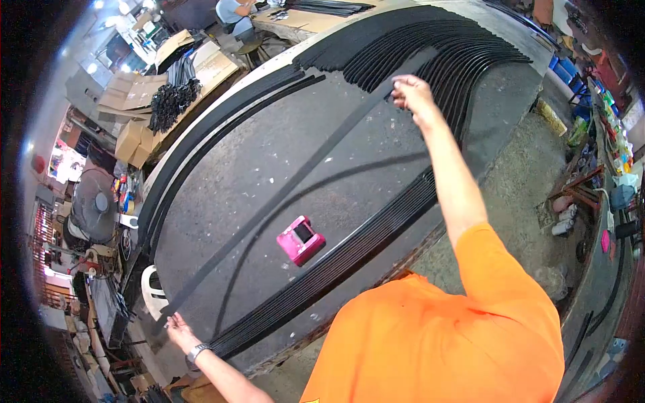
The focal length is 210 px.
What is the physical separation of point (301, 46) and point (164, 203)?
1152 millimetres

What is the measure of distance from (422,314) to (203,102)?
1.55m

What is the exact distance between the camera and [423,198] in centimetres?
56.1

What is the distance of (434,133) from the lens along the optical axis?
0.34m

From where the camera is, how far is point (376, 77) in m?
0.72

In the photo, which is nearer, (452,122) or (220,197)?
(452,122)

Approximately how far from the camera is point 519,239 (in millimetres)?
1212

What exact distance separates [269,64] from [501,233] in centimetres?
196.5

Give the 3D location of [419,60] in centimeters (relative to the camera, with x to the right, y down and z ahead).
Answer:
(35.1, -66.3, 70.5)

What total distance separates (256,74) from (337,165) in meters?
0.81

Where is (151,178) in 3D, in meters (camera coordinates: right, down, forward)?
(-1.087, -0.169, 0.798)

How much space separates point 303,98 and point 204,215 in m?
0.63

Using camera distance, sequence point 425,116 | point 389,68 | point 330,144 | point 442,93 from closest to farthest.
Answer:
point 425,116 → point 330,144 → point 442,93 → point 389,68

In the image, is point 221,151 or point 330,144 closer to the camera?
point 330,144

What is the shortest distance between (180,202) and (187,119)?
0.69 meters

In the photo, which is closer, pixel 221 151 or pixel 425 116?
pixel 425 116

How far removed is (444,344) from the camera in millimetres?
181

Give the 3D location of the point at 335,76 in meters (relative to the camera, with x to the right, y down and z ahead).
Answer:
(-0.028, -0.579, 0.782)

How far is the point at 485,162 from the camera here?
22.75 inches

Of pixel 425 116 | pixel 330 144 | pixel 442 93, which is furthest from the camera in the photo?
pixel 442 93

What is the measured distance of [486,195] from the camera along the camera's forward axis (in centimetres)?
132.9

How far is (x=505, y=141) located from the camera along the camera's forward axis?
588 millimetres

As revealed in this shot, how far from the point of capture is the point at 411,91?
361 mm
